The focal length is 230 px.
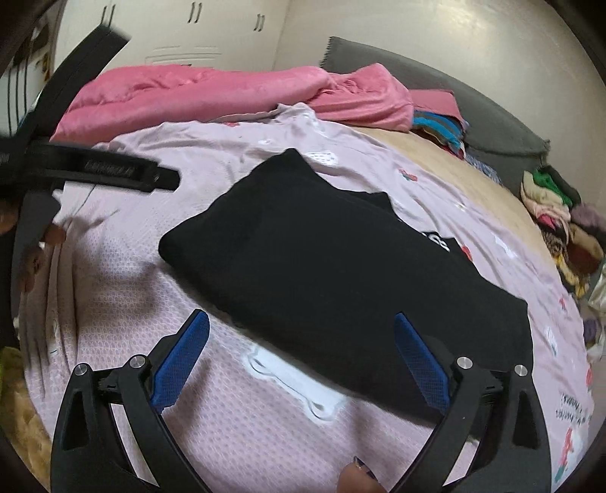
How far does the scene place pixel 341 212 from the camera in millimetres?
252

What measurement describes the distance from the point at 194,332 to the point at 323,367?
92mm

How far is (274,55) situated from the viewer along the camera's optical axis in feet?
6.679

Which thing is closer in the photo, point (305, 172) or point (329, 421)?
point (329, 421)

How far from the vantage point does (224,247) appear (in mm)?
187

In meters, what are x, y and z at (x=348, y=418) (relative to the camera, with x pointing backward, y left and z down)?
(-0.122, -0.032, 0.113)

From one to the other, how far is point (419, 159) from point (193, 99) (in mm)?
761

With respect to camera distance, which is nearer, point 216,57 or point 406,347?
point 406,347

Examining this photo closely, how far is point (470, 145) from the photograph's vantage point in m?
1.329

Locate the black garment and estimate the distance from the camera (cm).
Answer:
(333, 266), 20.0 cm

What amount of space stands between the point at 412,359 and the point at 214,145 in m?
0.396

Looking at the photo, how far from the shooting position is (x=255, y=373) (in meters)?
0.134

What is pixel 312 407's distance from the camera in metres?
0.125

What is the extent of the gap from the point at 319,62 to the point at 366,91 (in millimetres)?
1432

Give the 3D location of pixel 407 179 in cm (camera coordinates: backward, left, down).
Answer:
(-47.8, -24.5, -15.9)

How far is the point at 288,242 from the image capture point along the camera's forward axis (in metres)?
0.207

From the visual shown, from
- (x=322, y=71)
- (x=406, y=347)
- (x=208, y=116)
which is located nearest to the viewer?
(x=406, y=347)

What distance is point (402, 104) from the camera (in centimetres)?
108.7
